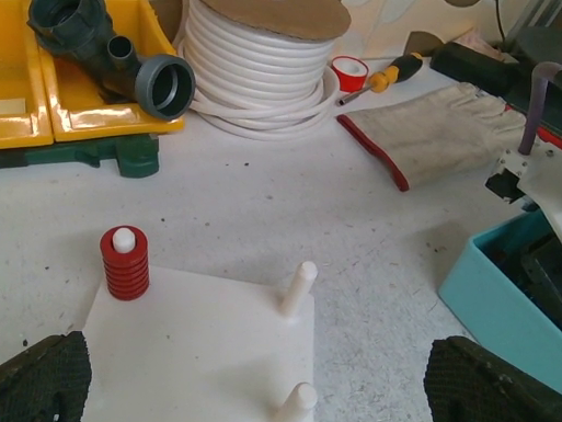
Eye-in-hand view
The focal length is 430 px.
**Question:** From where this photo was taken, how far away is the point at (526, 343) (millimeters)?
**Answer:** 307 mm

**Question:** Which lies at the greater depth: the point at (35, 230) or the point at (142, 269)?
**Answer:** The point at (35, 230)

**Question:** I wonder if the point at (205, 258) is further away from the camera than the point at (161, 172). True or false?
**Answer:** False

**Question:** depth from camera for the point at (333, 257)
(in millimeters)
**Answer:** 381 mm

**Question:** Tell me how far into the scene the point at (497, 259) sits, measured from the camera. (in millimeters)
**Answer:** 356 mm

